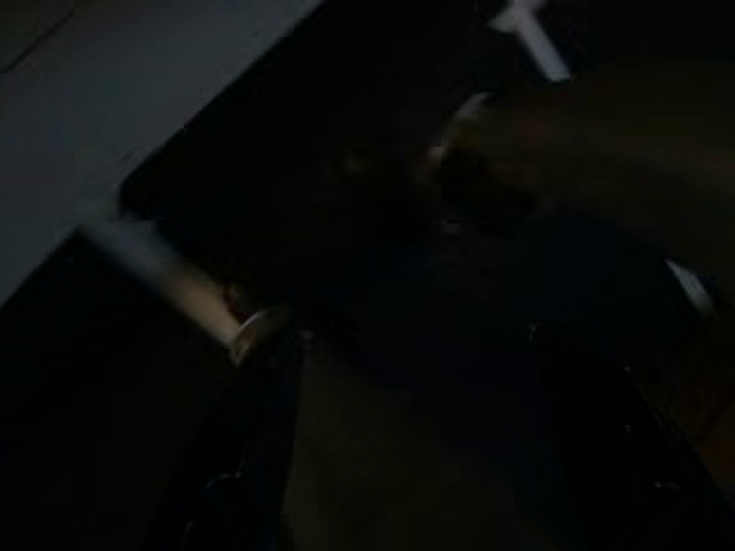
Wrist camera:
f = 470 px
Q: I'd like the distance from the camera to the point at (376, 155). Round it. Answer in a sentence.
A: The camera's distance to the point at (376, 155) comes out to 67 centimeters.
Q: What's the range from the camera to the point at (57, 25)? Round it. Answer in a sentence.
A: The point at (57, 25) lies at roughly 51 centimeters from the camera.
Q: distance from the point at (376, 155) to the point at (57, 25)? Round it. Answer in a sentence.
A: The point at (376, 155) and the point at (57, 25) sit about 41 centimeters from each other.
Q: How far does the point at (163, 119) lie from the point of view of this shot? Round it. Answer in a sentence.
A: By my estimate, the point at (163, 119) is 57 centimeters from the camera.
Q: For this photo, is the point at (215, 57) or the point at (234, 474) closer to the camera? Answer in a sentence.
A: Of the point at (215, 57) and the point at (234, 474), nearest the camera position is the point at (234, 474).
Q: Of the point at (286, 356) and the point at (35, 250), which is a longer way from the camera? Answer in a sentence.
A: Of the point at (286, 356) and the point at (35, 250), the more remote from the camera is the point at (35, 250).
